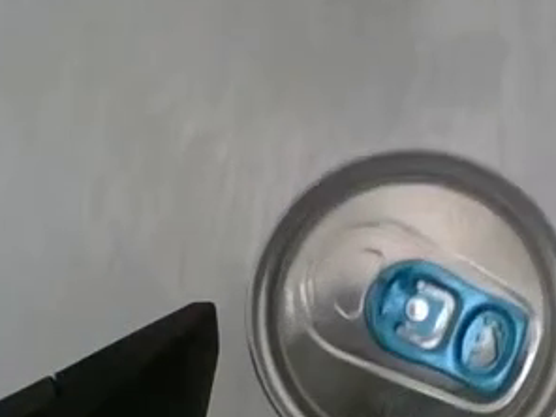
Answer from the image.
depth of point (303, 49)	25.4cm
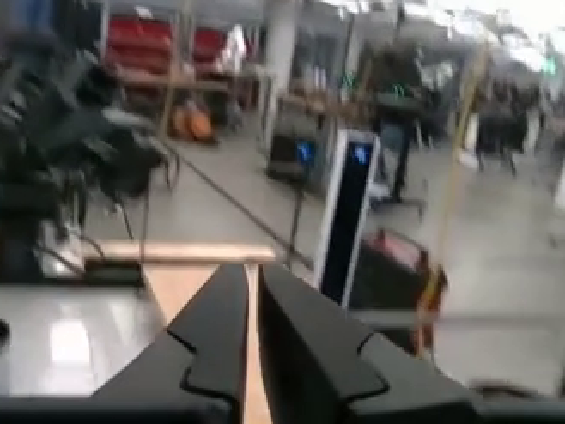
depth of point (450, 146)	471.0cm
